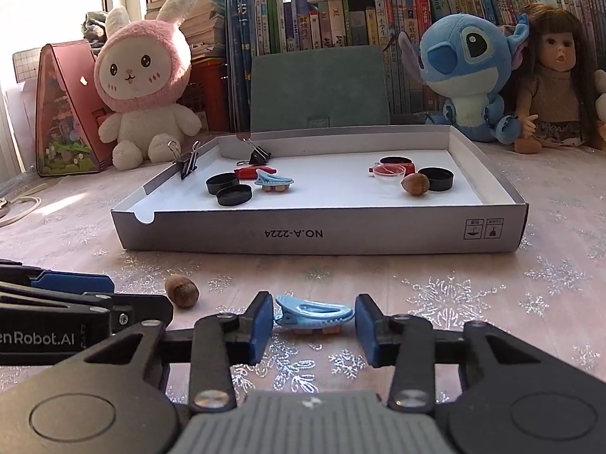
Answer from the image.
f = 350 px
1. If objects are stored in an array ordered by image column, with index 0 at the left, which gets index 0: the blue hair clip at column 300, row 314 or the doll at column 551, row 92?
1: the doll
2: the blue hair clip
2
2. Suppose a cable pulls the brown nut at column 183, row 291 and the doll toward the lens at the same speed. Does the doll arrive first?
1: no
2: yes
1
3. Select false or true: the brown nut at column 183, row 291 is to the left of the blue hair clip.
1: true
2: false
1
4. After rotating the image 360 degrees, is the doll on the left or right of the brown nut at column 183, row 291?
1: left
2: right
2
